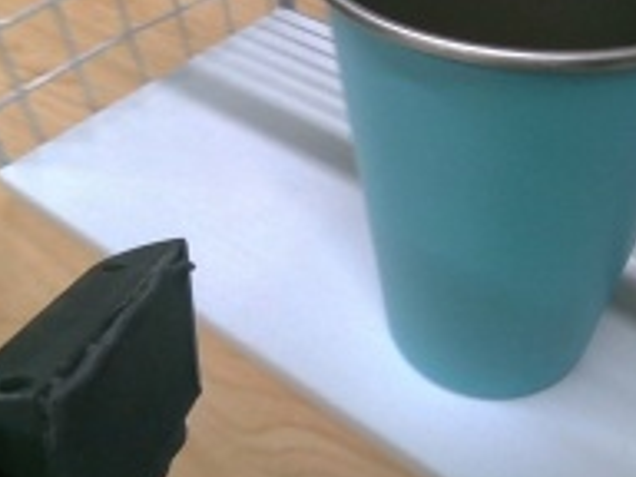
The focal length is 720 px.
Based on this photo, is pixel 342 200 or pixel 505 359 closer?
pixel 505 359

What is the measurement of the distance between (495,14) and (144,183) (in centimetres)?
15.4

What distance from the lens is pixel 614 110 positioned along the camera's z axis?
119 millimetres

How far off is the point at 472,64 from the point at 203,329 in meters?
0.156

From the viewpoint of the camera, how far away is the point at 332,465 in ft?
0.677

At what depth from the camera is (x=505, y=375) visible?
0.618ft

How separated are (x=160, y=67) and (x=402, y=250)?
0.226 meters

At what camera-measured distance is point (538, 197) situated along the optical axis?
135 millimetres

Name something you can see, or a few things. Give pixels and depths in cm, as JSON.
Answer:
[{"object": "teal cup", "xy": [518, 157], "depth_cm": 12.7}]

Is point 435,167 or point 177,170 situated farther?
point 177,170

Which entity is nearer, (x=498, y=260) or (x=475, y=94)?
(x=475, y=94)

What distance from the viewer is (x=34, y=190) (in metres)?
0.281

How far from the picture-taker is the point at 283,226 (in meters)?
0.257

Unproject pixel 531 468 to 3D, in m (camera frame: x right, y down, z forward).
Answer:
(0.056, 0.061, 0.185)

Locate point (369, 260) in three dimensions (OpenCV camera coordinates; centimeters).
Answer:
(1.8, 0.7, 24.2)

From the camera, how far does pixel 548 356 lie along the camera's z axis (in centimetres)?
18.3

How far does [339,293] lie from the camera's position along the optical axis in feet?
0.766

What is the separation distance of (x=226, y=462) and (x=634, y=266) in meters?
0.142
